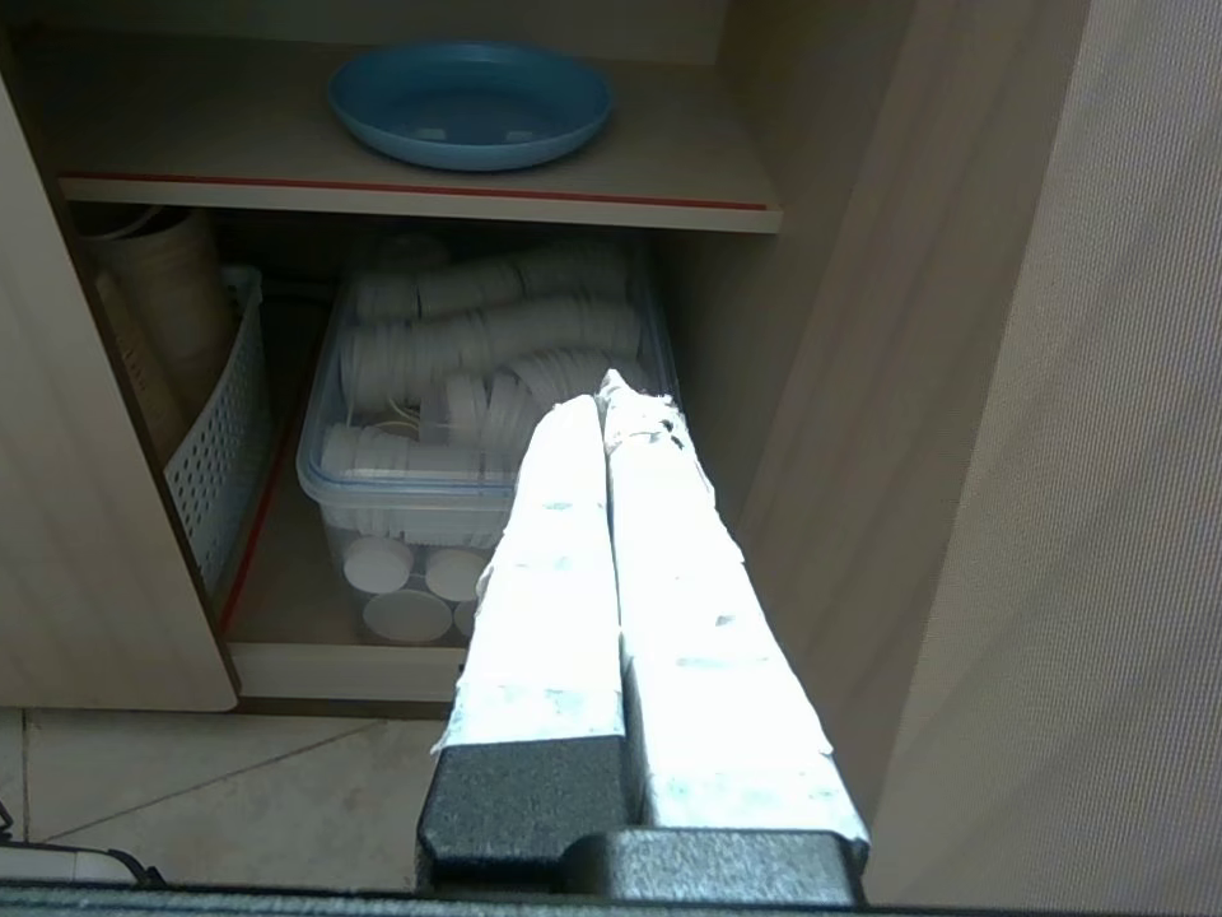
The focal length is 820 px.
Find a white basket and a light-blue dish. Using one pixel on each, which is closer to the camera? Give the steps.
White basket: at (218, 462), depth ~ 74.0 cm
Light-blue dish: at (466, 106), depth ~ 62.4 cm
Depths: 62.4 < 74.0
Answer: light-blue dish
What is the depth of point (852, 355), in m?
0.415
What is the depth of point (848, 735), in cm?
43.7
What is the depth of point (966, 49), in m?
0.317
